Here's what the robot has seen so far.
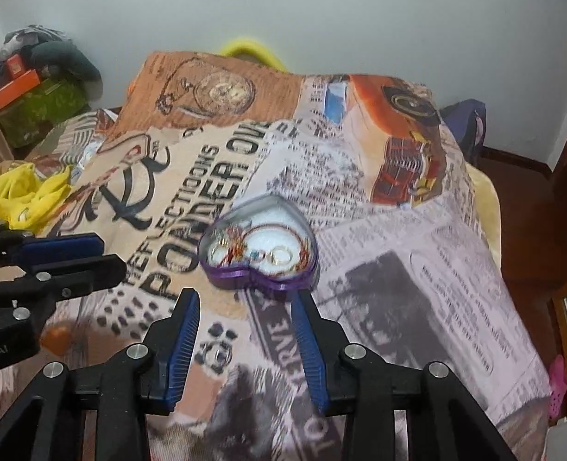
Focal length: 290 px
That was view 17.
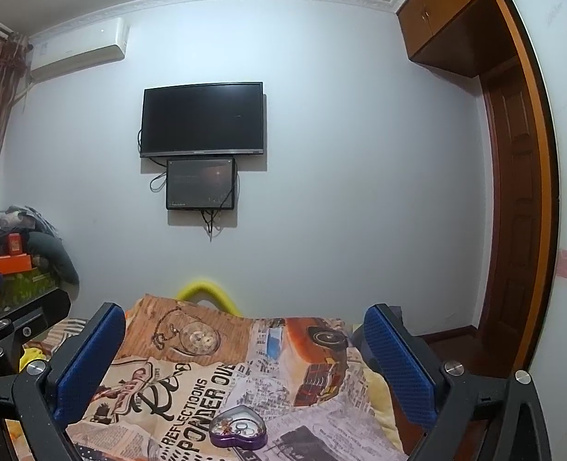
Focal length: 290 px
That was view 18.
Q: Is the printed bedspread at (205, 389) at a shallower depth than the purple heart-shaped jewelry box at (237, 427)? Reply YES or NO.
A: NO
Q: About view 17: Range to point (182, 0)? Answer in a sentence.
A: Relative to the camera, point (182, 0) sits at a depth of 98 cm.
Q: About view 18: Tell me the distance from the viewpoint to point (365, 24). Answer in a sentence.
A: From where the picture was taken, point (365, 24) is about 164 cm away.
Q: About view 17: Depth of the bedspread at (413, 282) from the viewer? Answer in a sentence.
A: The bedspread at (413, 282) sits 23 cm from the camera.
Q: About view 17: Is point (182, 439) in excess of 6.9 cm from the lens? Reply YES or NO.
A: YES
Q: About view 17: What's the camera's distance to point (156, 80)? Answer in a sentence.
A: The z-distance from the camera to point (156, 80) is 55 cm.
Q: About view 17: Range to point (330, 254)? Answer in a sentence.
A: Point (330, 254) is at a depth of 26 cm.
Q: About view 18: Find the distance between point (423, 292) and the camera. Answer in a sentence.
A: Point (423, 292) is at a depth of 183 cm.
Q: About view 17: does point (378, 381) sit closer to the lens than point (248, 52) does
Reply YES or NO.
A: YES
